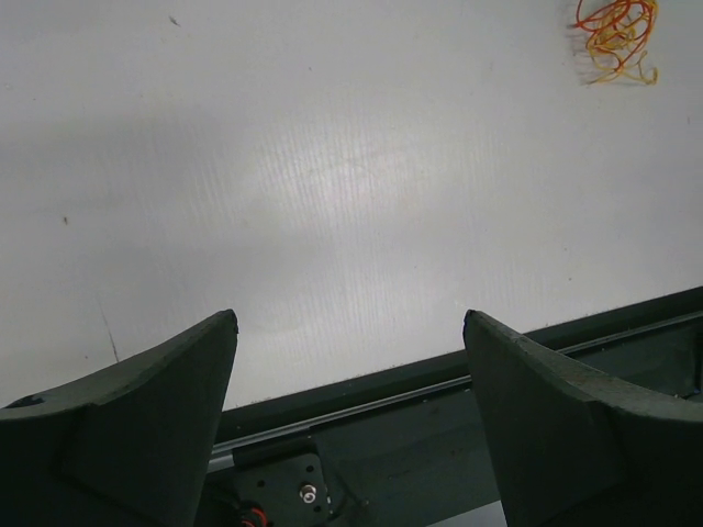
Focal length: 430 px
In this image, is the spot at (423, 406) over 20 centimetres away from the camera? yes
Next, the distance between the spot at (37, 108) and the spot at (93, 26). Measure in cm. 5.9 centimetres
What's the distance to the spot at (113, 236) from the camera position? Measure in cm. 28.2 centimetres
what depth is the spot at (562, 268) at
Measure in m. 0.386 metres
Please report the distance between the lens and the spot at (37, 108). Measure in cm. 25.6 centimetres
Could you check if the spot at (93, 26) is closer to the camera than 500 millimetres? yes
